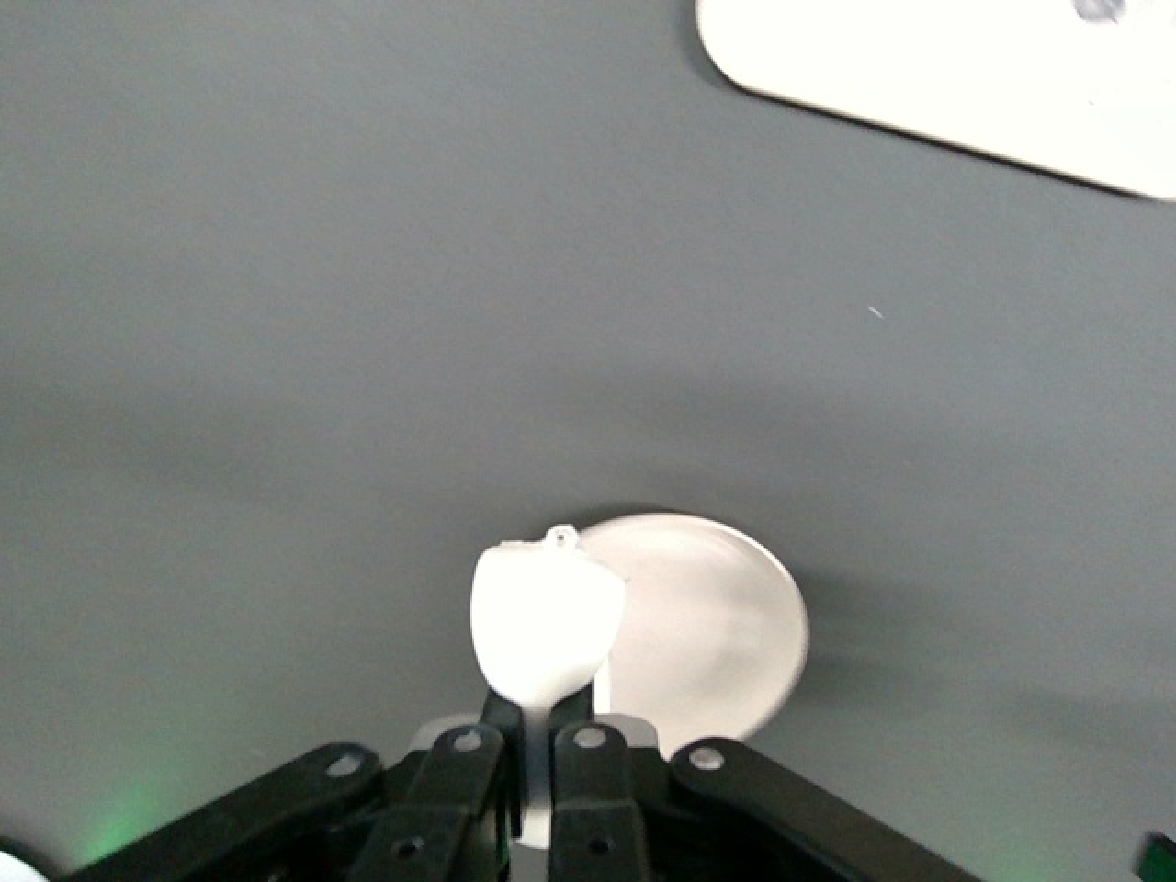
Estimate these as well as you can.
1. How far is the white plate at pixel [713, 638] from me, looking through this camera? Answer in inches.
19.2 inches
